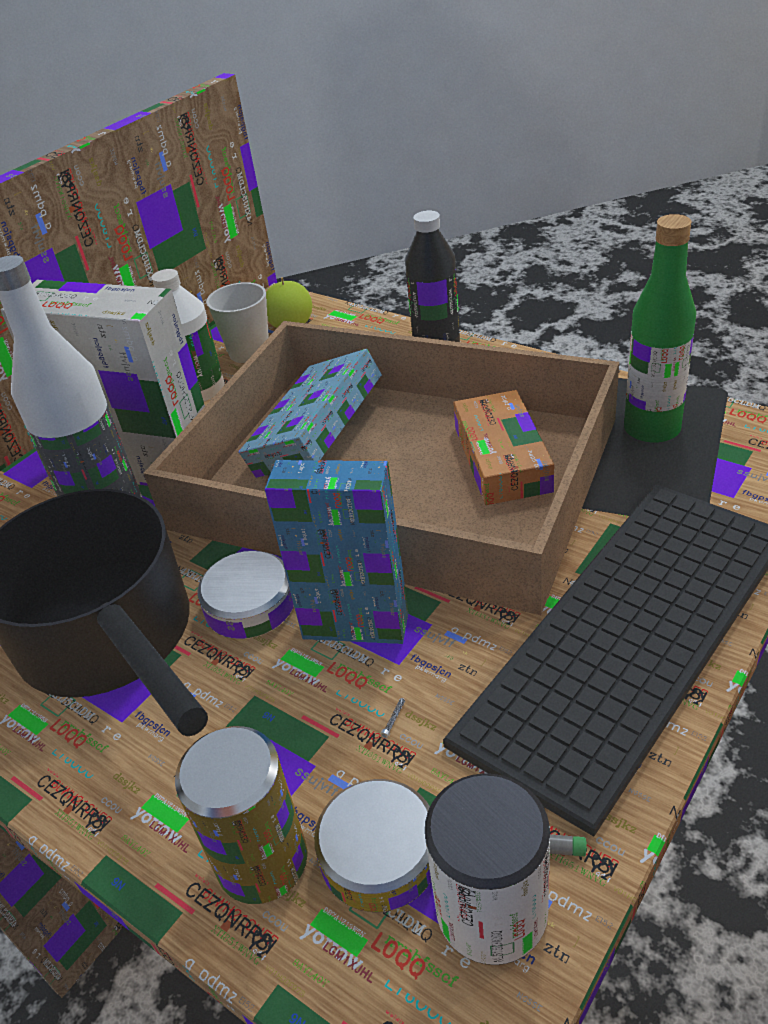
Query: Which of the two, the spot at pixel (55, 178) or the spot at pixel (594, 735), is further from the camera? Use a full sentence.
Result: Between the spot at pixel (55, 178) and the spot at pixel (594, 735), the one lying at greater depth is the spot at pixel (55, 178).
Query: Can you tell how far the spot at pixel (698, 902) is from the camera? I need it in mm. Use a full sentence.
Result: Looking through the camera, the spot at pixel (698, 902) is about 1470 mm away.
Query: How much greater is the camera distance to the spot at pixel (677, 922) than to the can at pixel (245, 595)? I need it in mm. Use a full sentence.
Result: The depth offset of the spot at pixel (677, 922) relative to the can at pixel (245, 595) is 645 mm.
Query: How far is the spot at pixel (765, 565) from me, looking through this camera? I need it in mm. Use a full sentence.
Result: The z-distance from the camera to the spot at pixel (765, 565) is 794 mm.
